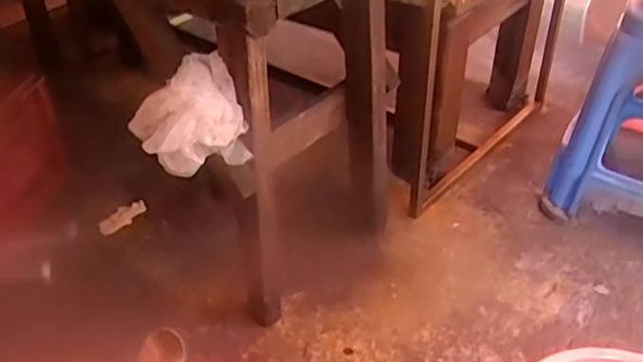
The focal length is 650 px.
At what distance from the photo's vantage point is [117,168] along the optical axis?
5.034ft

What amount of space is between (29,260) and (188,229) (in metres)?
0.293

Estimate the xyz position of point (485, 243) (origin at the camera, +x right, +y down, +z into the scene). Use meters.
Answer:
(0.323, 0.123, 1.280)

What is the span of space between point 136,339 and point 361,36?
2.185 ft

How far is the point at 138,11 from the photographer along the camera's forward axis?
2.961ft

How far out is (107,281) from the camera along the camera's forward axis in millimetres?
1168

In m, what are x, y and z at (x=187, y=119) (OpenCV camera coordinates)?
(-0.172, -0.078, 0.832)

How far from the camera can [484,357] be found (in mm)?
1050

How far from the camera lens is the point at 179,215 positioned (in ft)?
4.364

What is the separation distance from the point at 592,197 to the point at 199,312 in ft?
2.621

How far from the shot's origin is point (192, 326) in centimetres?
113.4

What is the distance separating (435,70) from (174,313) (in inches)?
25.71

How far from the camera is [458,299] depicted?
1.172 meters

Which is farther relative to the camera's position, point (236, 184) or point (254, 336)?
point (254, 336)

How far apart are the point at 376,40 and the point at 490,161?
1.653 feet

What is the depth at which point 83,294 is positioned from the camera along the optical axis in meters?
1.181

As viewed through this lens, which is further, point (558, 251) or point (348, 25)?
point (558, 251)

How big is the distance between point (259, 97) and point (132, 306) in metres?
0.502

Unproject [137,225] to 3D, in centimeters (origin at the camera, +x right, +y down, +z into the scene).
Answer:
(-37.7, 9.1, 133.4)

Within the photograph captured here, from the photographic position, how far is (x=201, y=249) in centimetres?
126.2

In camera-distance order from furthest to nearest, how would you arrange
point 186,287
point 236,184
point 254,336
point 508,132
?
point 508,132 > point 186,287 > point 254,336 > point 236,184

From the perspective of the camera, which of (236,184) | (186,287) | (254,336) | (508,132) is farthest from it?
(508,132)

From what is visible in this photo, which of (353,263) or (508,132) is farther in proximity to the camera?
(508,132)
